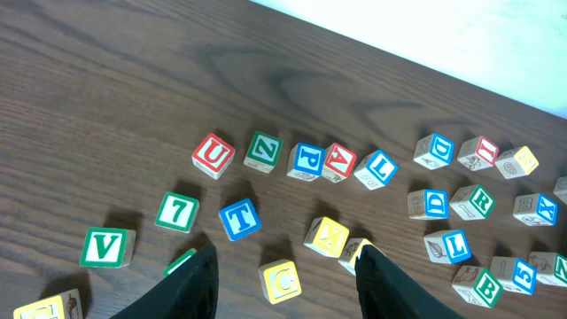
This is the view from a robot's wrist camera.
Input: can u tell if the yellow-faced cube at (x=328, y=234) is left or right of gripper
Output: right
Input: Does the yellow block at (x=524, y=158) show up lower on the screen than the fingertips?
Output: no
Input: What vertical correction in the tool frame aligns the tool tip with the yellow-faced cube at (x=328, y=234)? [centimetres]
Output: down 11.5
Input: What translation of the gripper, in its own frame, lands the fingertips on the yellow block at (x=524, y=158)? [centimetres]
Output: right 31.2; down 8.9; forward 26.4
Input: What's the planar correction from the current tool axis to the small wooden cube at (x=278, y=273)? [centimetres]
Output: left 0.6; down 13.2
